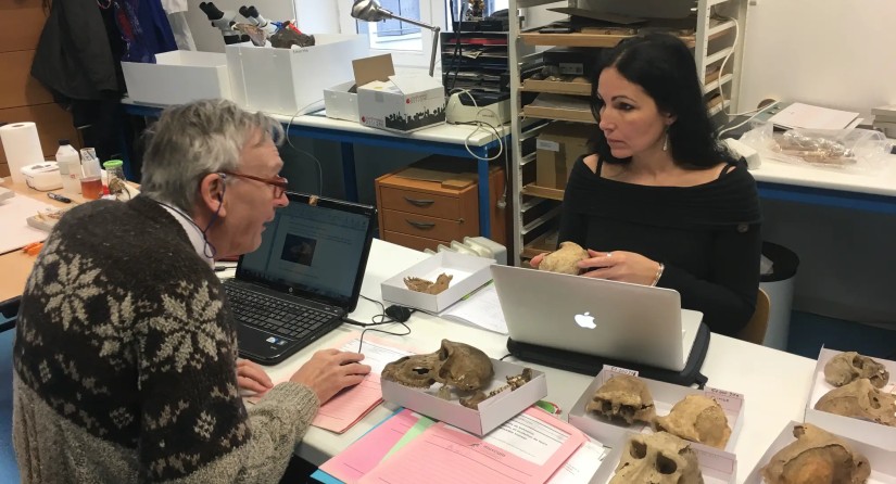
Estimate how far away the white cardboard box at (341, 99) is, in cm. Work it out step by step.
Opposite edges: (351, 81), (351, 122)
Physical span ≈ 18.3 cm
Span in the image = 122 - 81 = 41 px
Focal length ≈ 720 px
Distance = focal length × physical span / span in the image = 720 × 18.3 / 41 = 321.4 cm
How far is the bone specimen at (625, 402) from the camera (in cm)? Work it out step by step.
Opposite edges: (587, 405), (654, 405)
Physical span ≈ 10.6 cm
Span in the image = 654 - 587 = 67 px
Distance = focal length × physical span / span in the image = 720 × 10.6 / 67 = 113.9 cm
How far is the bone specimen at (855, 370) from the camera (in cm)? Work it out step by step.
Opposite edges: (823, 370), (888, 372)
Physical span ≈ 10.9 cm
Span in the image = √((888 - 823)² + (372 - 370)²) = 65 px
Distance = focal length × physical span / span in the image = 720 × 10.9 / 65 = 120.7 cm
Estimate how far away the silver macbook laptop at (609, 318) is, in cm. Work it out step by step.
Opposite edges: (493, 283), (702, 322)
Physical span ≈ 36.7 cm
Span in the image = √((702 - 493)² + (322 - 283)²) = 213 px
Distance = focal length × physical span / span in the image = 720 × 36.7 / 213 = 124.1 cm
